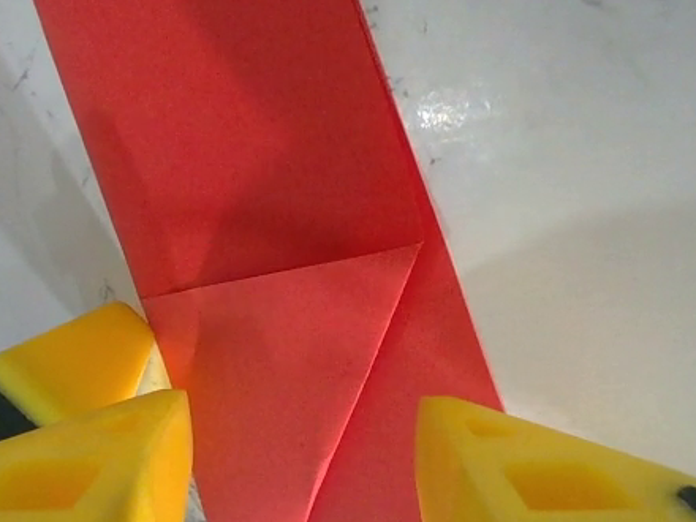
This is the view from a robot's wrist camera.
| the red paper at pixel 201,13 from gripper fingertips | 0.081 metres |
